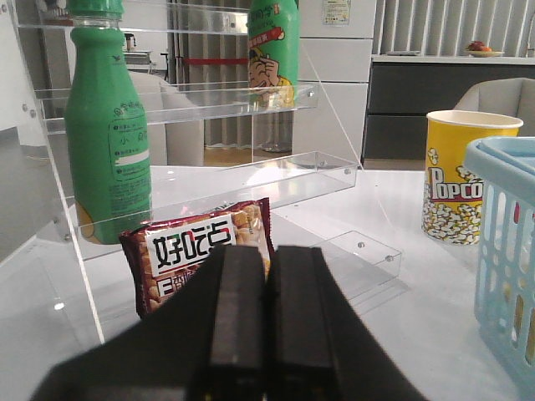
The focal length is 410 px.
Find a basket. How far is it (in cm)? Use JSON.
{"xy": [505, 250], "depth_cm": 35.3}
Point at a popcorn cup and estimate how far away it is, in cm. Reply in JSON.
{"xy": [464, 180], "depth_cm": 55.5}
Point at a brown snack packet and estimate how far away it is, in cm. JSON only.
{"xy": [201, 250], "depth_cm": 35.4}
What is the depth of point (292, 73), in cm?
52.5
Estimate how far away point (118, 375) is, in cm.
6.1
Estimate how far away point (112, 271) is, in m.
0.52
